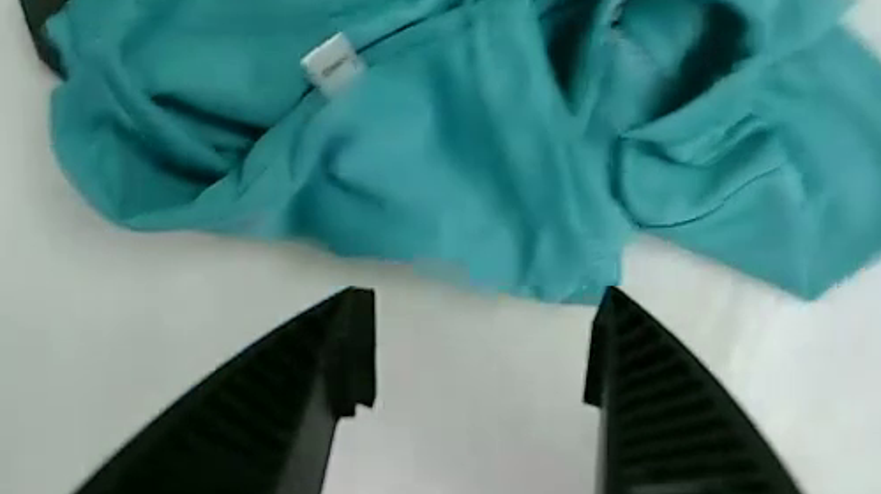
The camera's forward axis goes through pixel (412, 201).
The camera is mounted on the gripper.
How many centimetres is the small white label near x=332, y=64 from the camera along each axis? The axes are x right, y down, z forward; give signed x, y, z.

(-2.2, -4.0, 22.8)

